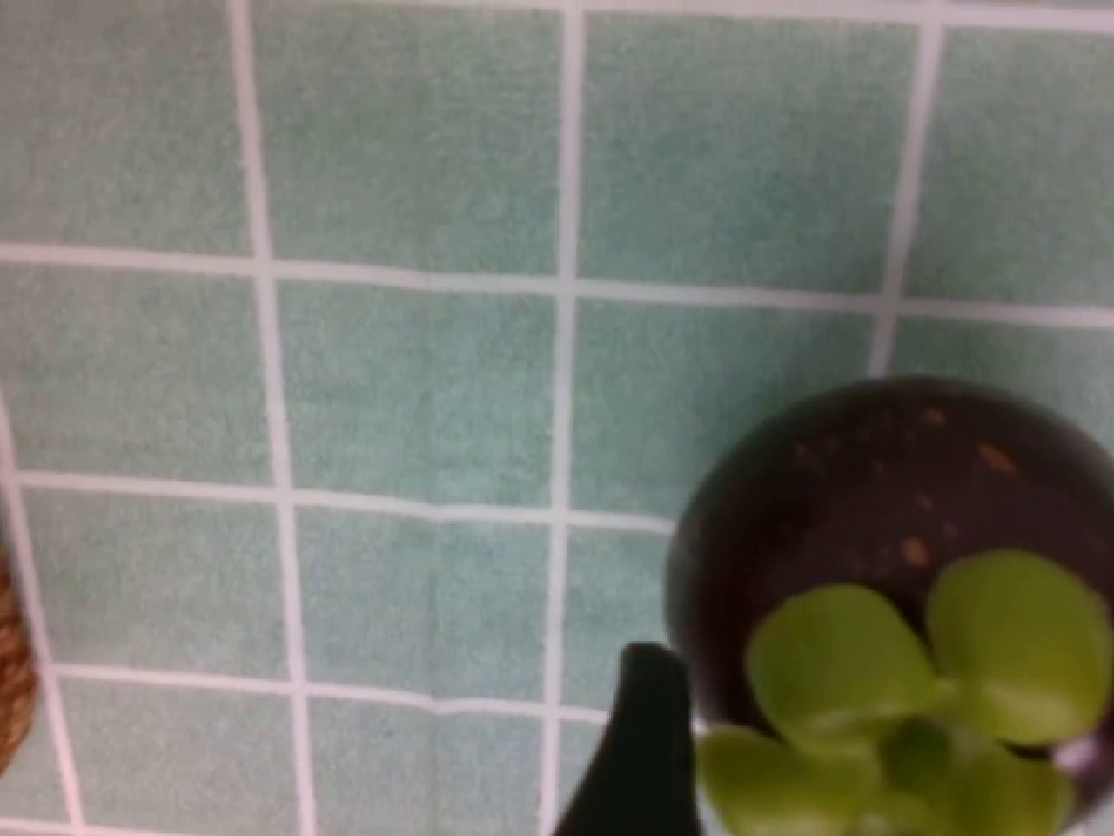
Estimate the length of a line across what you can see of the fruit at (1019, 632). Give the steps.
Physical size ≈ 2.1 cm
Edge pixels: (993, 553), (1056, 741)
Size in pixels = √((1056 − 993)² + (741 − 553)²) = 198 px
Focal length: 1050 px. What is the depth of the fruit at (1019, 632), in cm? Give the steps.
Distance from the camera = focal length × physical size / size in pixels = 1050 × 2.1 / 198 = 11.1 cm
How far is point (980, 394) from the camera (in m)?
0.138
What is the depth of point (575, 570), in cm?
18.1
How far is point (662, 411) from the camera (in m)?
0.169
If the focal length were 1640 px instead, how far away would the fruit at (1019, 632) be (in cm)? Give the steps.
Distance from the camera = focal length × physical size / size in pixels = 1640 × 2.1 / 198 = 17.4 cm
